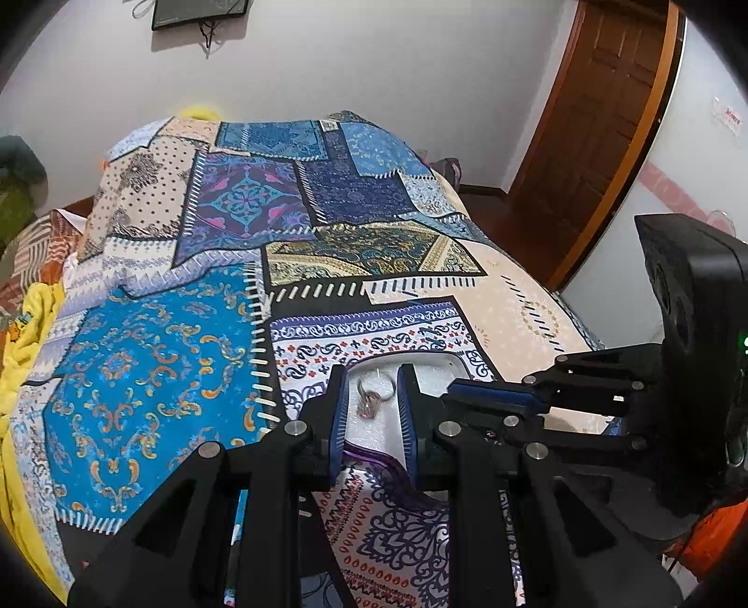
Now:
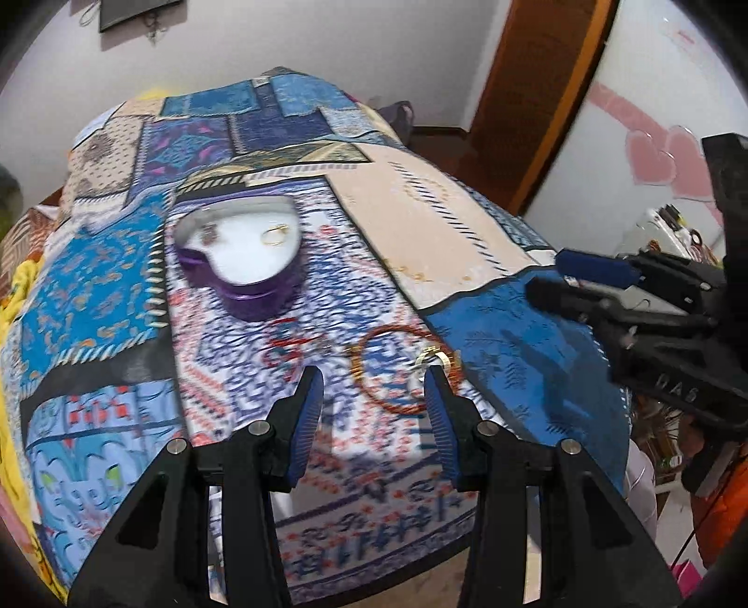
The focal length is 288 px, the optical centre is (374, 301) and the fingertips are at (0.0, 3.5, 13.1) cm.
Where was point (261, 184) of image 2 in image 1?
[388, 304]
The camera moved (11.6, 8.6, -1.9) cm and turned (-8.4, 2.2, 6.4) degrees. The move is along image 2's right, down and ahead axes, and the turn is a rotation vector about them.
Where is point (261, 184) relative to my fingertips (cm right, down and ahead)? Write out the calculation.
In image 1: (388, 304)
Lens distortion: too large to triangulate
Depth by eye ≈ 26.2 cm
Right of the camera ≈ -11.6 cm
Down from the camera ≈ -12.0 cm
Offset = (right, down, depth) - fingertips = (-11.6, -12.0, 26.2) - (0.0, 3.5, 13.1) = (-11.6, -15.5, 13.1) cm
Between the fingers? no
